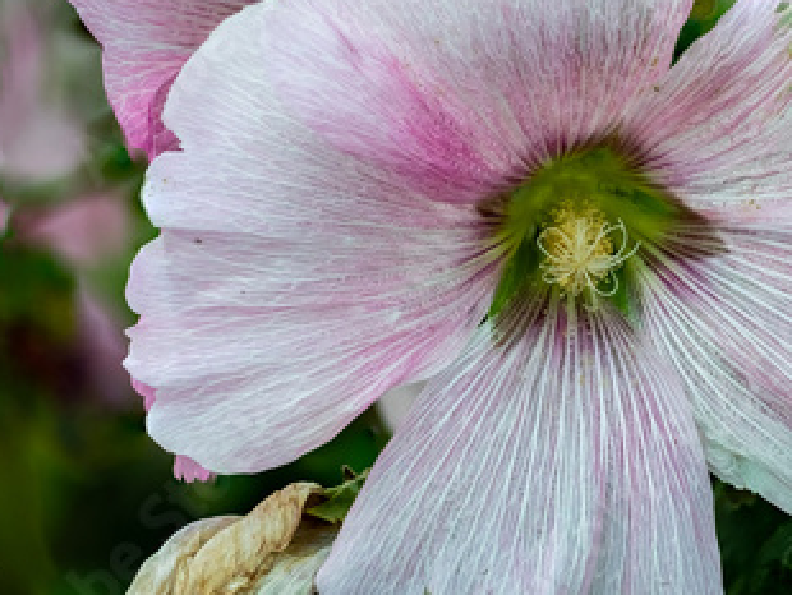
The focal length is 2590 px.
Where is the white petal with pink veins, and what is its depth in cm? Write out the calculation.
Position in the image: (287, 269)
Edge pixels: (241, 14), (312, 443)
Apparent size = √((312 − 241)² + (443 − 14)²) = 435 px
Real size ≈ 4.8 cm
Distance = focal length × real size / apparent size = 2590 × 4.8 / 435 = 28.6 cm
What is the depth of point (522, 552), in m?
0.29
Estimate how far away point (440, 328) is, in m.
0.30
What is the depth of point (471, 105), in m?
0.29
